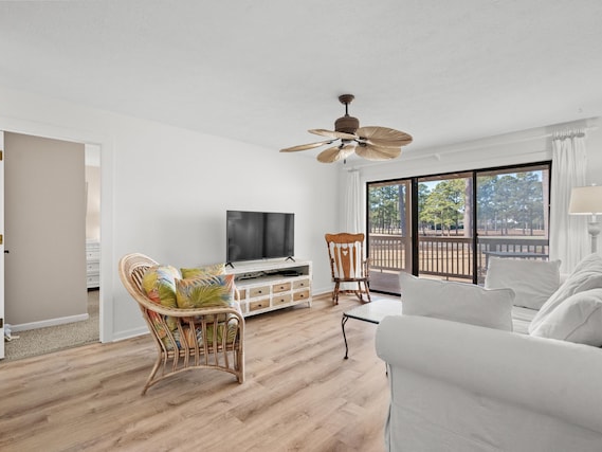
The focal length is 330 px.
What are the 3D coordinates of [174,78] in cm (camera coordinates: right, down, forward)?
(-102, -118, 266)

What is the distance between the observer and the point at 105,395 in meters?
2.29

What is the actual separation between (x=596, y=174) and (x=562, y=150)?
1.35 ft

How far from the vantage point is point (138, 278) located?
2.51 meters

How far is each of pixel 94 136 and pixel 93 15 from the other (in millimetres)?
1703

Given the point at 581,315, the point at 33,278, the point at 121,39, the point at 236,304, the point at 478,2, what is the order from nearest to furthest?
the point at 581,315 < the point at 478,2 < the point at 121,39 < the point at 236,304 < the point at 33,278

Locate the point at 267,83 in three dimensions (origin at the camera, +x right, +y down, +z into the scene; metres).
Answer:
(-0.28, -1.18, 2.70)

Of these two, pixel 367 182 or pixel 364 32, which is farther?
pixel 367 182

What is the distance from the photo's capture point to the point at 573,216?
347cm

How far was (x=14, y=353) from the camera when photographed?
3.09 metres

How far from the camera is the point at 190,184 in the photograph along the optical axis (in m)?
4.04

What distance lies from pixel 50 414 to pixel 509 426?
2.53m

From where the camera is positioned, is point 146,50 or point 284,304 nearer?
point 146,50

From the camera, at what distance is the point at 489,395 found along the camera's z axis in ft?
3.74

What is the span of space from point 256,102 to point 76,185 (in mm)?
2601

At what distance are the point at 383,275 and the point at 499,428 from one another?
4.60 m

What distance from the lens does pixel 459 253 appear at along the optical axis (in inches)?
186

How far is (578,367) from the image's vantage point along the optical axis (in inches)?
37.7

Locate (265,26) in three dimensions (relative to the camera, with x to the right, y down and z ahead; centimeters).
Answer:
(-21, -118, 195)

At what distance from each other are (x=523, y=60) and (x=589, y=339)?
203cm

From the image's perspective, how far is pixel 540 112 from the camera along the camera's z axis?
10.9 feet

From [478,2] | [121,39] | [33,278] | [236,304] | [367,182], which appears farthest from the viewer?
[367,182]

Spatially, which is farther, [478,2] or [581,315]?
[478,2]
